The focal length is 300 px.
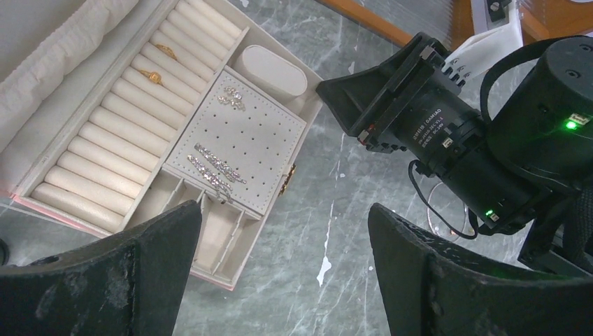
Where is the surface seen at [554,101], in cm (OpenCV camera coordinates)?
(12.9, -3.4, 14.8)

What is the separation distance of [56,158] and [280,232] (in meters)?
0.237

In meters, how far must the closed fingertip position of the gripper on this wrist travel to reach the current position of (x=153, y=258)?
0.066

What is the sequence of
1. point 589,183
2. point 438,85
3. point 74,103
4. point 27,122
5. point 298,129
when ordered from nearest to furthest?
point 589,183 < point 27,122 < point 74,103 < point 438,85 < point 298,129

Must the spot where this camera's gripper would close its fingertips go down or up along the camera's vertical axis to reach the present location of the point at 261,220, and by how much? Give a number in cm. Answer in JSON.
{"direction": "down", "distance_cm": 2.9}

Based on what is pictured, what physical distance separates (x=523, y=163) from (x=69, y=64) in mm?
286

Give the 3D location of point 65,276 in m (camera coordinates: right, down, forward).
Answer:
(-0.047, 0.022, 0.061)

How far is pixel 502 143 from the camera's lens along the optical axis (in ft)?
0.601

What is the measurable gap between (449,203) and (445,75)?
0.370m

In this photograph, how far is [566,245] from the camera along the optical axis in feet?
0.584

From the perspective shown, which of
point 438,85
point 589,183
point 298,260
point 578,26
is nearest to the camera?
point 589,183

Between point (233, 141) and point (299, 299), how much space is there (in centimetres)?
22.4

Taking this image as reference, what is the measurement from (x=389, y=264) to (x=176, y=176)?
0.191 metres

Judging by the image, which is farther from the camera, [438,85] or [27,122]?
[438,85]

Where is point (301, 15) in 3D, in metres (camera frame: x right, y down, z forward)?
(0.008, -0.215, 0.420)

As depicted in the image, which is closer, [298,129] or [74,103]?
[74,103]

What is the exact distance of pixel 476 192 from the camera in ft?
0.699

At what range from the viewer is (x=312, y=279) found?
1.280 feet

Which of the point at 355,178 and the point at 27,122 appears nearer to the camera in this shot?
the point at 27,122

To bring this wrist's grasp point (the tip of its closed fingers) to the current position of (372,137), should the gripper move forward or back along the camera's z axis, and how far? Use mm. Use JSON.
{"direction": "forward", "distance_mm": 107}

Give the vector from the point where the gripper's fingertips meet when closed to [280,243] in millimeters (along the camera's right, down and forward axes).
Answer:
(-12, 74, 224)

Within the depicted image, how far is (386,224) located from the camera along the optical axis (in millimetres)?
118

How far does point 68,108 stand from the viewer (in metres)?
0.211

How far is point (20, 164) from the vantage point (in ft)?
0.642

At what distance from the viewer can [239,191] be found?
0.271 m

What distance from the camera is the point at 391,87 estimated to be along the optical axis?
9.59 inches

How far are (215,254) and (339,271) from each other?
20.9cm
